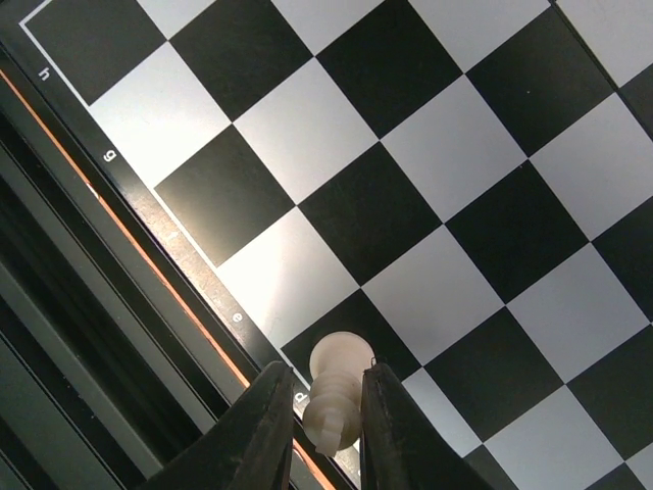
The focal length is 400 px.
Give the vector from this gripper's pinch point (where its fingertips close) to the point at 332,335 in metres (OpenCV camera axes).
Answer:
(0.000, -0.006, 0.028)

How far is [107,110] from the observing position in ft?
0.399

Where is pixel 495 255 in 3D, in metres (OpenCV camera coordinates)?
(0.051, 0.003, 0.121)

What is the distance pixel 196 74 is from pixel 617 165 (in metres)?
0.129

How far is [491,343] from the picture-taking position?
122 mm

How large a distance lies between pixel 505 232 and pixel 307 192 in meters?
0.061

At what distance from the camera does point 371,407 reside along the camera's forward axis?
0.255 ft

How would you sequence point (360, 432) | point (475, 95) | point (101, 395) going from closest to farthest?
point (360, 432) → point (475, 95) → point (101, 395)

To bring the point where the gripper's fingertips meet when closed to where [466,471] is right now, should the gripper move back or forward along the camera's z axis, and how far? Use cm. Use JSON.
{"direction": "back", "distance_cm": 4.4}

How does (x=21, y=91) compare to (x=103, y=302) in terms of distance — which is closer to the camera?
(x=21, y=91)

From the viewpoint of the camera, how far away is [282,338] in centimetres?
12.4

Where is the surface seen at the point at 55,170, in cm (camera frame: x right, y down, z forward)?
(-11.1, -3.0, 16.1)

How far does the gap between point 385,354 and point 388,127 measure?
6.9cm

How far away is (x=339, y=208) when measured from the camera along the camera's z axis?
0.121 meters

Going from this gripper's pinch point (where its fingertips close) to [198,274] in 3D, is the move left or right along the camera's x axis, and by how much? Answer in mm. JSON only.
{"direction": "left", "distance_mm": 41}

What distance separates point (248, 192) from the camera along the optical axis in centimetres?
12.2

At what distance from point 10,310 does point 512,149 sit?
0.183 metres

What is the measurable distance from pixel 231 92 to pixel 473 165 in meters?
0.076

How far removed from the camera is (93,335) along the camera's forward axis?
15.6cm

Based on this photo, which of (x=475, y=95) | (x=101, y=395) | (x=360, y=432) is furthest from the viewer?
(x=101, y=395)

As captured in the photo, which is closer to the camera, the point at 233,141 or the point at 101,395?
the point at 233,141

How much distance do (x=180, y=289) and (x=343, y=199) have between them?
0.193ft

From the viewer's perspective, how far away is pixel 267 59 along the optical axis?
11.9 cm

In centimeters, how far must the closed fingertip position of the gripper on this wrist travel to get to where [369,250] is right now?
4.3

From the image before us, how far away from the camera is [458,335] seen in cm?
12.3

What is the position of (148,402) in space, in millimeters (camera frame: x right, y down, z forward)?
(-70, 62, 156)

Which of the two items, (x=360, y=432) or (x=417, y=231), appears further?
(x=417, y=231)
